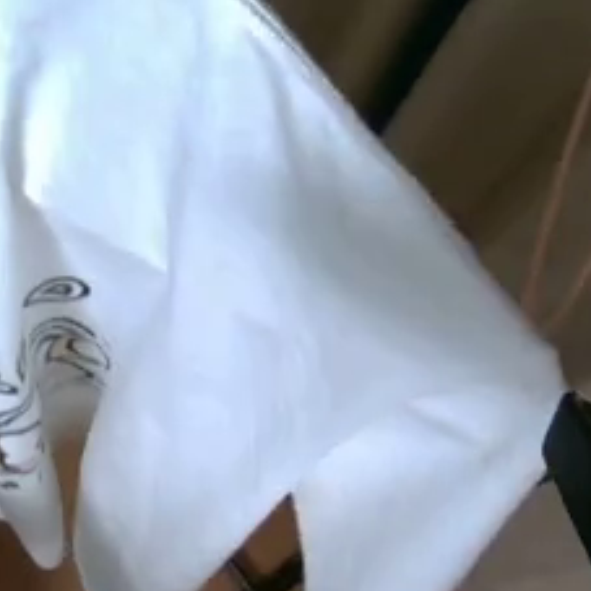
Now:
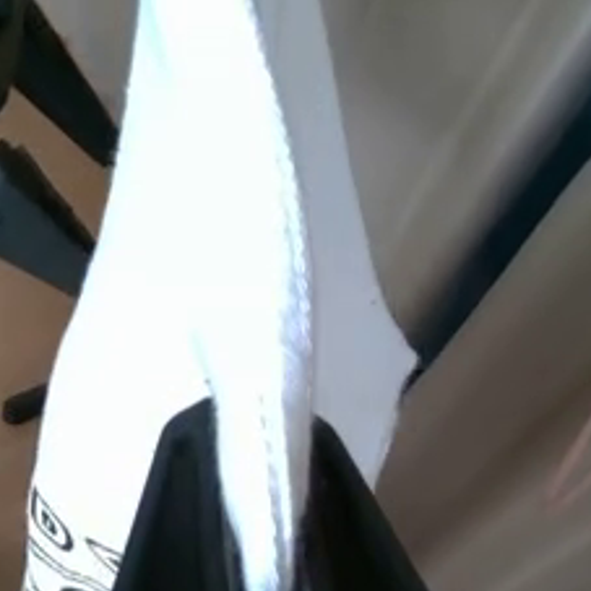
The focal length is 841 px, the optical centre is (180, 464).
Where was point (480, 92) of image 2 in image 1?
out of view
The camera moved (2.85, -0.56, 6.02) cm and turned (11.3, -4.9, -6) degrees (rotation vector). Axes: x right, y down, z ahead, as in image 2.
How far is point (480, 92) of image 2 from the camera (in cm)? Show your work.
Match in image 1: out of view, so can't triangulate
Depth by eye ≈ 73.6 cm
